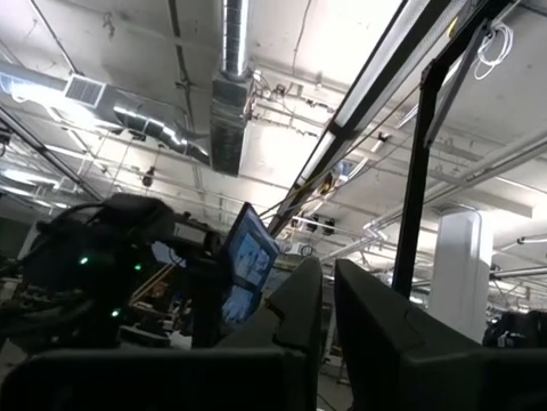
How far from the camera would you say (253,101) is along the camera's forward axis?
10.511 feet

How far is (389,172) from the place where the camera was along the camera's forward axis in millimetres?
3788

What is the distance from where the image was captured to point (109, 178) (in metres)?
5.506

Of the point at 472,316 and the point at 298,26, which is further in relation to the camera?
the point at 472,316

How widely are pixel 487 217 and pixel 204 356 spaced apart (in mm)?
4471

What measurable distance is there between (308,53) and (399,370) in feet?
9.344

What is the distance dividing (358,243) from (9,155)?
5.137 meters

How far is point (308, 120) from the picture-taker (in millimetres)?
3353

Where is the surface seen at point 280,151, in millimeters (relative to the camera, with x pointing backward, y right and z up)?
(-3913, 83, 570)

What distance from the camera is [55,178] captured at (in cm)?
551.2

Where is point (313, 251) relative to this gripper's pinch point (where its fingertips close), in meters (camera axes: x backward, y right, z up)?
(-5.472, 0.602, -0.680)

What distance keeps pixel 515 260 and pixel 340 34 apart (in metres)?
4.136

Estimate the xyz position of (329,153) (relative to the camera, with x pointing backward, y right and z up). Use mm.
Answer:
(-2622, 405, 369)

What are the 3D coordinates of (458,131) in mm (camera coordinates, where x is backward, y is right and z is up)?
(-3007, 1555, 617)

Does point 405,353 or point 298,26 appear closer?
point 405,353

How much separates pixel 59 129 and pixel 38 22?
183.7 centimetres

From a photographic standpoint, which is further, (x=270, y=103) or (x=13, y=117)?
(x=13, y=117)

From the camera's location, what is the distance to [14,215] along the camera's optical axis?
17.010 feet

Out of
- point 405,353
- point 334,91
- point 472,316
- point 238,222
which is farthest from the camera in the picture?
point 472,316

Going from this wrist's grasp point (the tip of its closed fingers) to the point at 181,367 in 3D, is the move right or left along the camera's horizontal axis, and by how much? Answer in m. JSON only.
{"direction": "left", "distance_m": 0.025}

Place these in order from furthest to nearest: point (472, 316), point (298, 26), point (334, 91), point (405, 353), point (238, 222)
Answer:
point (472, 316) → point (334, 91) → point (298, 26) → point (238, 222) → point (405, 353)

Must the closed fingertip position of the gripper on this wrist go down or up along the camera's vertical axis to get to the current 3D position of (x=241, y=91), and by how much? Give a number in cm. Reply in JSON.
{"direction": "up", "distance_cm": 88.2}

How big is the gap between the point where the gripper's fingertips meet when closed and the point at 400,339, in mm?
49

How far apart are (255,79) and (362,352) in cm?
317.5

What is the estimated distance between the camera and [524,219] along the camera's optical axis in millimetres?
3937

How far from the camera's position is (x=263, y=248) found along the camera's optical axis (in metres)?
1.425

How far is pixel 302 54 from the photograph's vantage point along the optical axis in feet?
8.837
